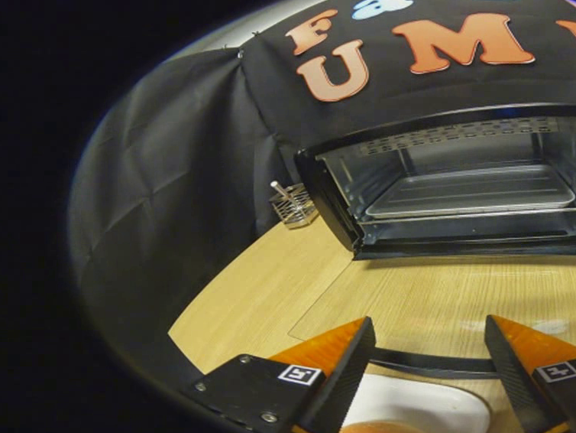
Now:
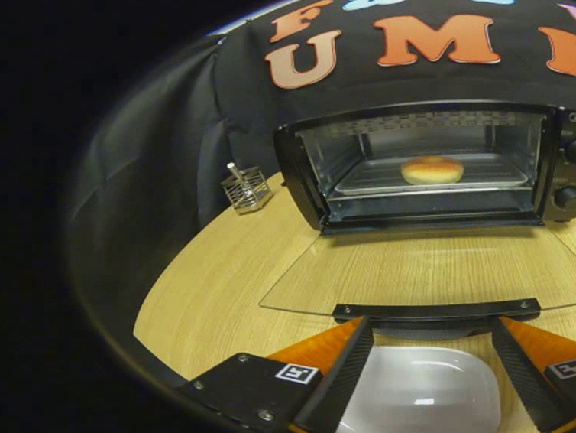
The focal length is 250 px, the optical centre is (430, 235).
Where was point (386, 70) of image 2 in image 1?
[423, 78]
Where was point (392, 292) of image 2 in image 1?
[416, 324]
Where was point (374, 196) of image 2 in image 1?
[407, 219]
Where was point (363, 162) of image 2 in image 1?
[402, 179]
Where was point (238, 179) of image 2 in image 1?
[285, 196]
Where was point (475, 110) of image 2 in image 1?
[509, 117]
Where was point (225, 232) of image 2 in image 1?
[274, 247]
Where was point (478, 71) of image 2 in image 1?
[516, 72]
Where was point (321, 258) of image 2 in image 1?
[353, 280]
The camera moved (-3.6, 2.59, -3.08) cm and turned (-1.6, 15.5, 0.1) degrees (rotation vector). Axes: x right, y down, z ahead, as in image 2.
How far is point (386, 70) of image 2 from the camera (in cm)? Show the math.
Same point in image 1: (423, 78)
Lens distortion: too large to triangulate
Depth by eye ≈ 57.1 cm
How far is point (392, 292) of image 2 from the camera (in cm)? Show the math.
Same point in image 1: (416, 324)
Lens distortion: too large to triangulate
Depth by eye ≈ 25.7 cm
